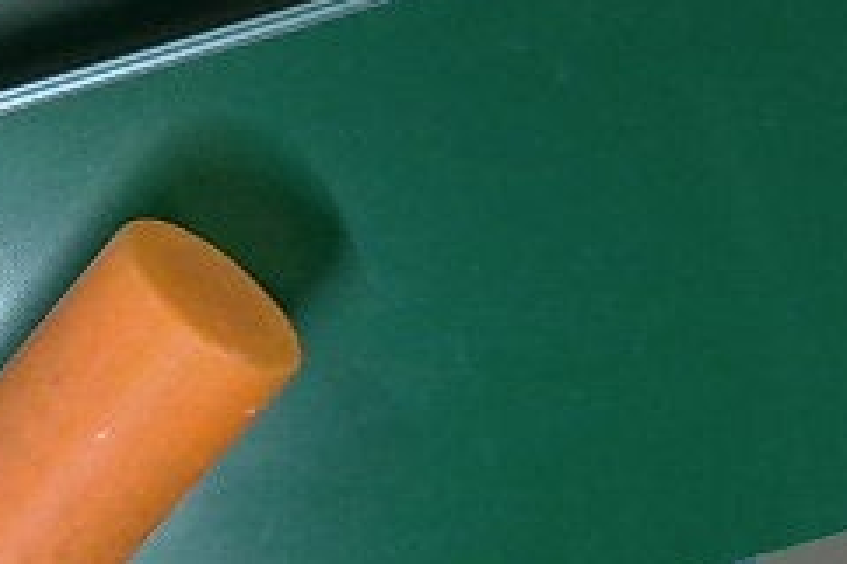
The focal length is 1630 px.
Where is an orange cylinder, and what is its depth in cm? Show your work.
Position in the image: (162, 352)
Opposite edges: (10, 365), (169, 507)
Size in pixels = sqrt((169 - 10)**2 + (507 - 365)**2) = 213 px
Actual size ~ 4.3 cm
Depth = focal length * actual size / size in pixels = 1630 * 4.3 / 213 = 32.9 cm
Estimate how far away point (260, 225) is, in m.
0.34
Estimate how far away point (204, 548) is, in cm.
36.6
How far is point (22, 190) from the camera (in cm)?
34.0
